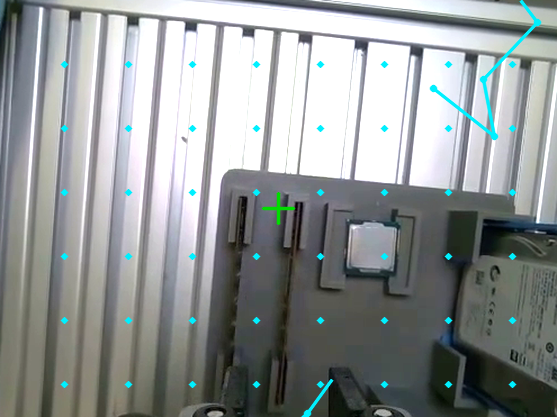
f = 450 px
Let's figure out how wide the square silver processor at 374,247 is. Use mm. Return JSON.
{"estimate_mm": 32}
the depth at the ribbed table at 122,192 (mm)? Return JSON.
{"estimate_mm": 305}
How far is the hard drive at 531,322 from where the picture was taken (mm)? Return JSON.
{"estimate_mm": 226}
